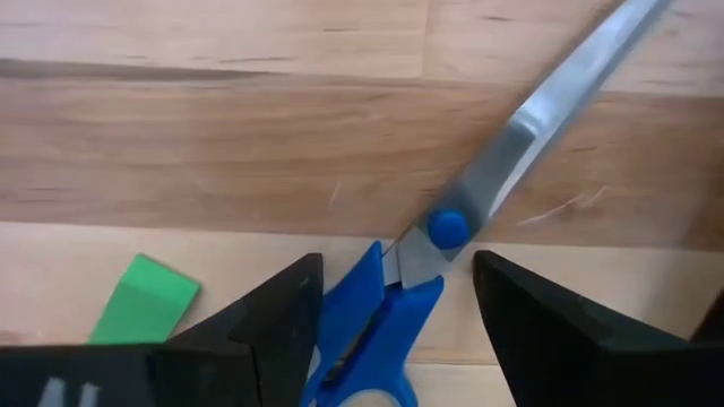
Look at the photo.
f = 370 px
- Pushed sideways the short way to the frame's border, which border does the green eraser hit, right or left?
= left
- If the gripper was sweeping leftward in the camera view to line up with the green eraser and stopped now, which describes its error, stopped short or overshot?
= stopped short
